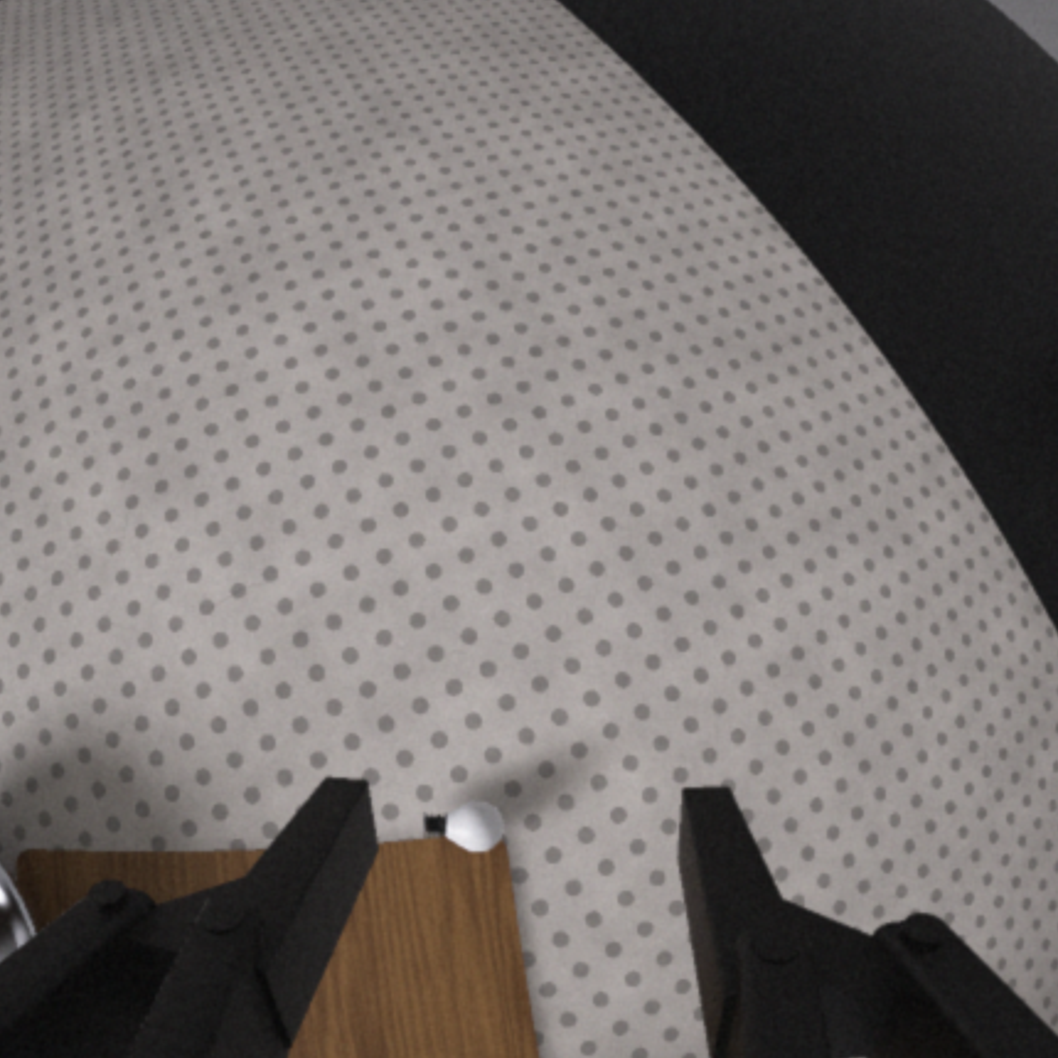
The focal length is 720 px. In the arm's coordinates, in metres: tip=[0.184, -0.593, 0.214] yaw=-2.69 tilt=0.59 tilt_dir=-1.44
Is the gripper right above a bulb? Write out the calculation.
Bulb: pixel (468, 825)
Spot straight below the gripper: (465, 804)
Error right in the picture ≈ 0.002 m
Error up in the picture ≈ -0.010 m
Picture right, in the arm's axes = (cos(yaw), sin(yaw)) = (cos(-2.69), sin(-2.69)) = (-0.900, -0.436)
Picture up, in the arm's axes = (-sin(yaw), cos(yaw)) = (0.436, -0.900)
Move = error right × picture right + error up × picture up = 0.002 × (-0.900, -0.436) + (-0.010) × (0.436, -0.900) = (-0.006, 0.008) m
Goal = tip + move = (0.184, -0.593) + (-0.006, 0.008) = (0.178, -0.585) m
Distance to move = √((-0.006)² + 0.008²) = 0.010 m
Lined up (within 0.02 m)? 0.010 < 0.02, so yes
